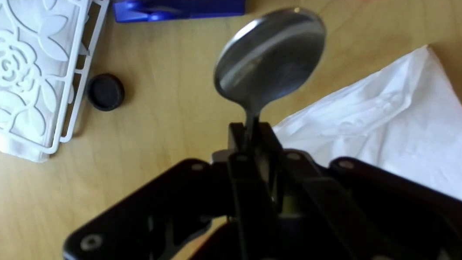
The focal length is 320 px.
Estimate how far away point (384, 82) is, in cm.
22.9
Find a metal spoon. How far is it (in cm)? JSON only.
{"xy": [270, 56], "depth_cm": 13.8}
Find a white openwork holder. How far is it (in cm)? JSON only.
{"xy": [9, 60], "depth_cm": 24.4}
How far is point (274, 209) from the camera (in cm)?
9.1
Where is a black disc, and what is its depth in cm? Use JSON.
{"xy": [105, 92], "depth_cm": 26.9}
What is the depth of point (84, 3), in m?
0.225
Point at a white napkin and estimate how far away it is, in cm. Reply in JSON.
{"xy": [388, 120], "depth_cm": 23.3}
